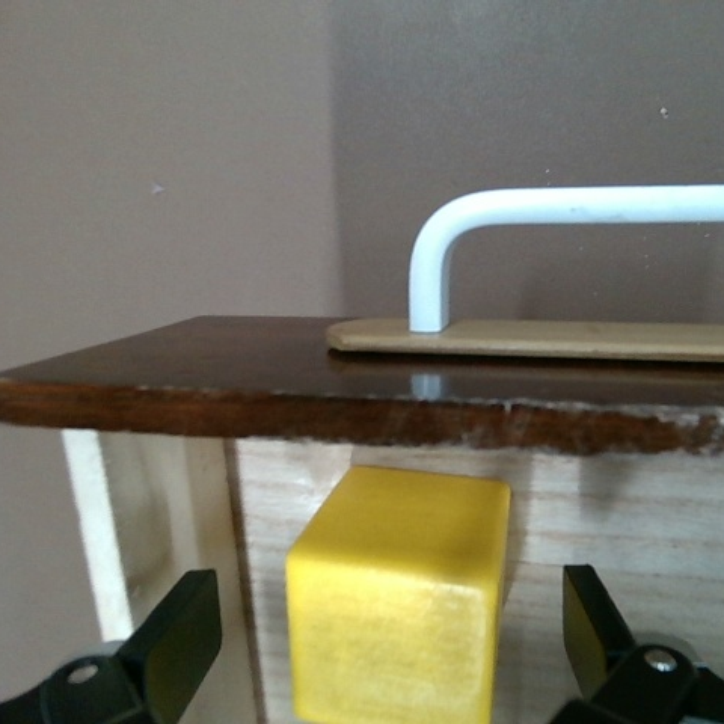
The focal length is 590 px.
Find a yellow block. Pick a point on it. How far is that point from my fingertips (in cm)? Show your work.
Where the fingertips would meet: pixel (392, 576), depth ≈ 16.4 cm
Yellow block: pixel (394, 569), depth ≈ 12.7 cm
Forward = object depth − fingertip depth = 12.7 − 16.4 = -3.7 cm
Right of the fingertips ≈ 0.3 cm
Down from the fingertips ≈ -1.5 cm
Distance = √(forward² + right² + down²) = √((-3.7)² + 0.3² + (-1.5)²) = 4.0 cm
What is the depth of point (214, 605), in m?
0.147
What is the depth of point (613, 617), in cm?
12.0
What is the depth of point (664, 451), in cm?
8.9
